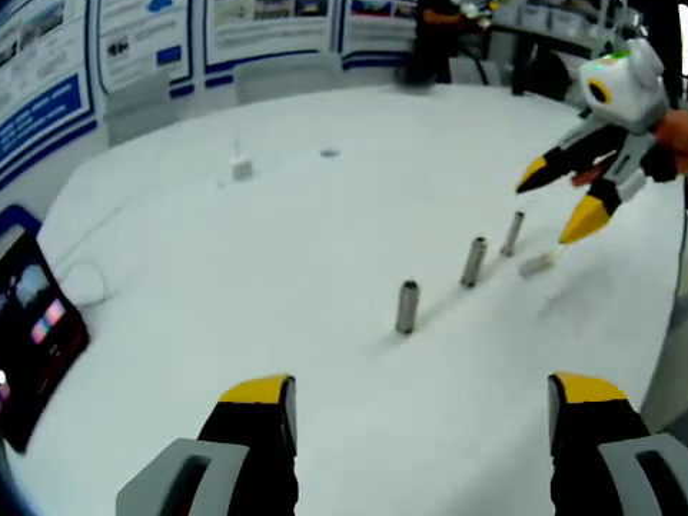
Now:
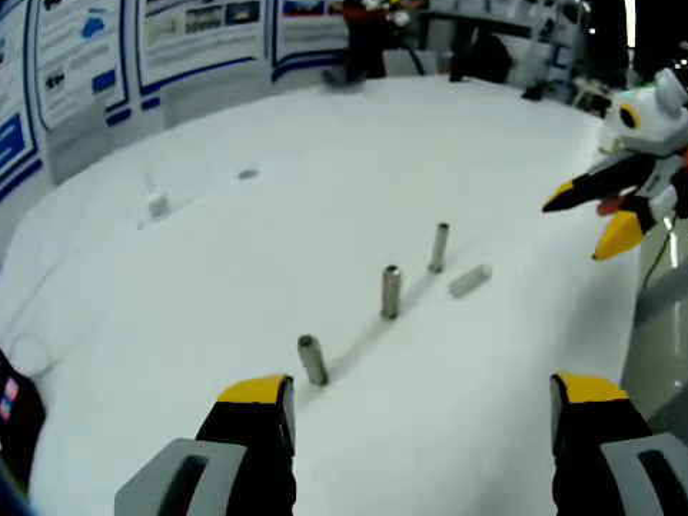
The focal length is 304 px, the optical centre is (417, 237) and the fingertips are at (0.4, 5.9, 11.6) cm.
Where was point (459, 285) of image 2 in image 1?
[527, 268]
